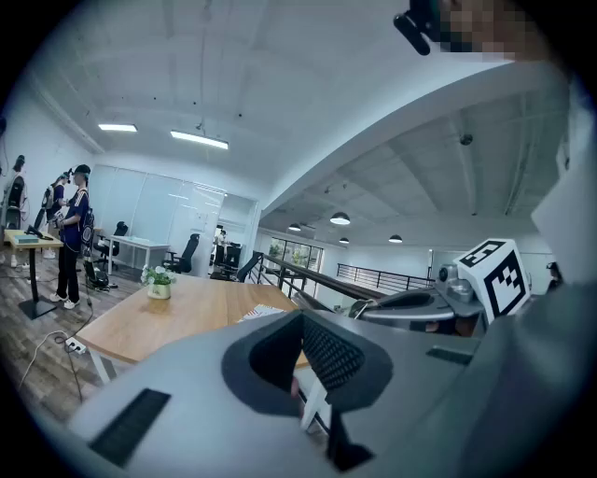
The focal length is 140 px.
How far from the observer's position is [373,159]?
261.9 cm

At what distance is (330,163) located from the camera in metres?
1.432

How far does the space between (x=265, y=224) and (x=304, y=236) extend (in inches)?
68.82

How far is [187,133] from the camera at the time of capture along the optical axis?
1.739 metres

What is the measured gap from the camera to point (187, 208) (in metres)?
2.844

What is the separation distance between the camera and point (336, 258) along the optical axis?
20.720ft

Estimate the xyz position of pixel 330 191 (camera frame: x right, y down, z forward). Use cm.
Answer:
(100.8, -144.5, 415.0)

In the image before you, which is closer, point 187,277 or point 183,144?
point 187,277

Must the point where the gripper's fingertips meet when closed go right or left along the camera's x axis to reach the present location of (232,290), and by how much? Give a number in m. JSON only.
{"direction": "left", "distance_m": 0.489}

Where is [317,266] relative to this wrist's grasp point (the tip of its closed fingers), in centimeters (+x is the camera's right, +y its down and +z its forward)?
(89.4, 122.9, 623.0)

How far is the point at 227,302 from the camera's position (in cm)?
72.8

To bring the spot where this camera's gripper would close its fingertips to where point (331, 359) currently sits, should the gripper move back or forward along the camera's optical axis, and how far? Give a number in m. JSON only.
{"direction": "back", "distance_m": 0.043}

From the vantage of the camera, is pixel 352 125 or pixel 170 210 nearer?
pixel 352 125

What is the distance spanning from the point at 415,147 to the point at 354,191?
6.720ft

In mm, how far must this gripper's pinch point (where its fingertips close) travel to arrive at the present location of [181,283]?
1107

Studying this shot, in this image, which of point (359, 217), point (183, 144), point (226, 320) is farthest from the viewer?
point (359, 217)

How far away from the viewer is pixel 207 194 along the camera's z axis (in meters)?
3.080

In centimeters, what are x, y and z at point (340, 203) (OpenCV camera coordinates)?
(147.2, -122.2, 462.3)

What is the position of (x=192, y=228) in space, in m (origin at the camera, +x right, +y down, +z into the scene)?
(-2.510, -0.248, 2.895)

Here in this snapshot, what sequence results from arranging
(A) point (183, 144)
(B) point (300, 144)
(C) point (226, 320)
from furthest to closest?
1. (A) point (183, 144)
2. (B) point (300, 144)
3. (C) point (226, 320)

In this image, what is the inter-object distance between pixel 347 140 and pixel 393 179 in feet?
9.362

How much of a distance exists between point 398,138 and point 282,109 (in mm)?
2182

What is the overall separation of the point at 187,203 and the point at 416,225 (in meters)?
7.359

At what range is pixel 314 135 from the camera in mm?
1784

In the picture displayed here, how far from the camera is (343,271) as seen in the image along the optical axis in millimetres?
6506

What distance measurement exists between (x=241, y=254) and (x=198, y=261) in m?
1.359
